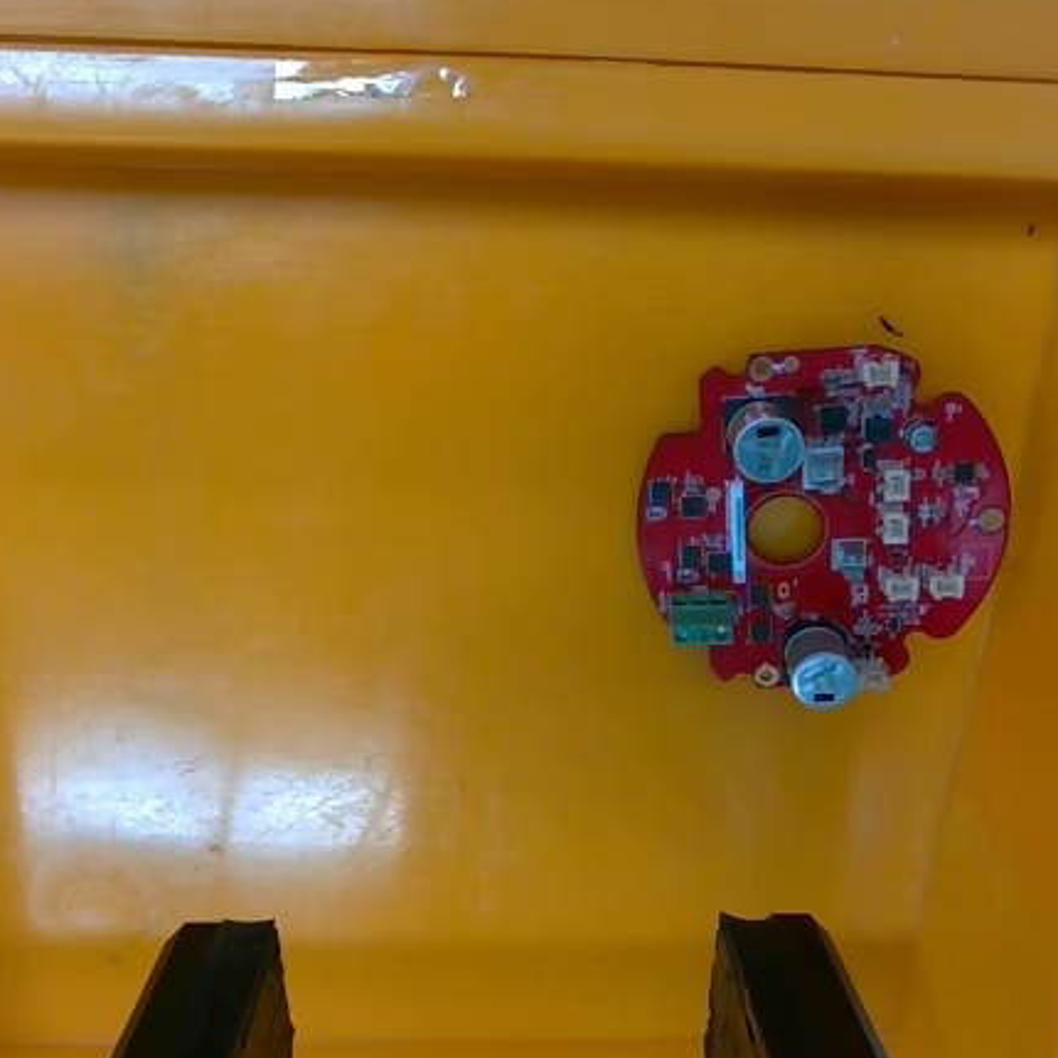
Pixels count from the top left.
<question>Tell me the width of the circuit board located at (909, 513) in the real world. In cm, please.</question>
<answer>9.1 cm</answer>
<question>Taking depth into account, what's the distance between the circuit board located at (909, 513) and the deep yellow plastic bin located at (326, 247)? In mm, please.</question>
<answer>154 mm</answer>
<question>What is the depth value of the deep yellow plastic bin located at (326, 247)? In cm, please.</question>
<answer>22.6 cm</answer>
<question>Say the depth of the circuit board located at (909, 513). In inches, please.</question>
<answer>9.3 in</answer>
